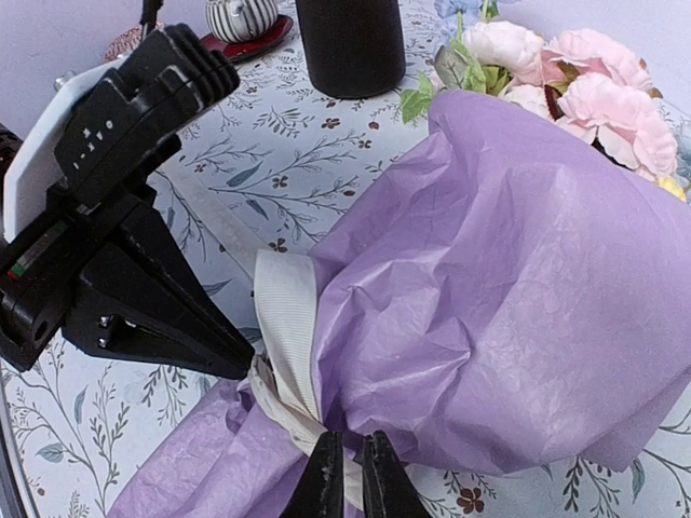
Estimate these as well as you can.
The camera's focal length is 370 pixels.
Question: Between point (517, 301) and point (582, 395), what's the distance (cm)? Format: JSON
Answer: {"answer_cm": 3.9}

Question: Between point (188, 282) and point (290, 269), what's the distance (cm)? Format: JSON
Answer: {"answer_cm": 4.3}

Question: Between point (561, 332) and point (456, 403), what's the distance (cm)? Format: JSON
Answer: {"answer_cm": 4.0}

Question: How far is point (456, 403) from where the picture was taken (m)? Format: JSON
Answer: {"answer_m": 0.105}

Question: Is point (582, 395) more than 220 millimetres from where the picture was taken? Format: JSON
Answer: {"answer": false}

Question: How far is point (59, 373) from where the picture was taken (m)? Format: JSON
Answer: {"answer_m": 0.208}

